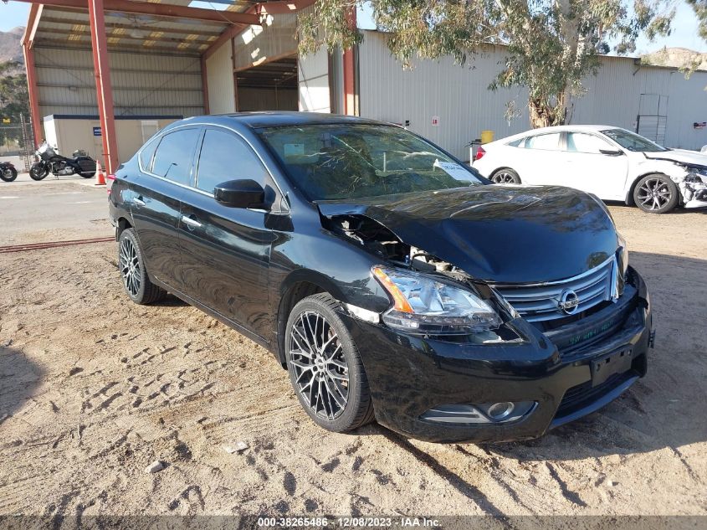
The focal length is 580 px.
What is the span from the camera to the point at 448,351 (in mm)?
2432

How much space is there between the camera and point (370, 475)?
104 inches

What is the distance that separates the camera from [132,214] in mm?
4891

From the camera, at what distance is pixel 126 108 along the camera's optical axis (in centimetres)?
3200

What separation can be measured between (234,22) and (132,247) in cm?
2100

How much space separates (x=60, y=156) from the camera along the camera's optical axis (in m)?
22.2

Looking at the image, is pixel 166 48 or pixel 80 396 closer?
pixel 80 396

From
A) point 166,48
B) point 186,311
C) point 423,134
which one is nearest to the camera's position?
point 186,311

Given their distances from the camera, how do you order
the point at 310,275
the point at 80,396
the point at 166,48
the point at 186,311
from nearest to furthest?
the point at 310,275 < the point at 80,396 < the point at 186,311 < the point at 166,48

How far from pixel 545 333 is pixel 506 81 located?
1456 centimetres

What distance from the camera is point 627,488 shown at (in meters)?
2.51

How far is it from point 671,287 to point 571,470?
3.33 m

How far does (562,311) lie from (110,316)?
382 cm

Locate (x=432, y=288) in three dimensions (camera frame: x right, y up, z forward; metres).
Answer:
(0.35, -0.10, 2.55)

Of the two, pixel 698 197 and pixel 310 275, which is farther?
pixel 698 197

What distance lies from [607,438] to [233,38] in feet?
91.3

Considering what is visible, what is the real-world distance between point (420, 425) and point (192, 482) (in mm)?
1055

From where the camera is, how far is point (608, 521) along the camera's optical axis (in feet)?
7.58

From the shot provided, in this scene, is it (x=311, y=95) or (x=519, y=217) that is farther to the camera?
(x=311, y=95)

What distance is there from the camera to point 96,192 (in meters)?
16.7

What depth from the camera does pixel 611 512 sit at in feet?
7.74

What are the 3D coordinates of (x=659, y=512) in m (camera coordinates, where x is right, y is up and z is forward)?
(1.25, -1.01, 2.35)

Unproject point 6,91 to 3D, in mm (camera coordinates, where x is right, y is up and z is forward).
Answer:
(-34890, 17403, 58125)
